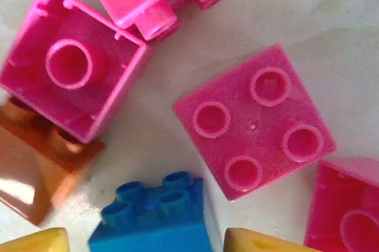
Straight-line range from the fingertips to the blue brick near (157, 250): 1.2 cm.
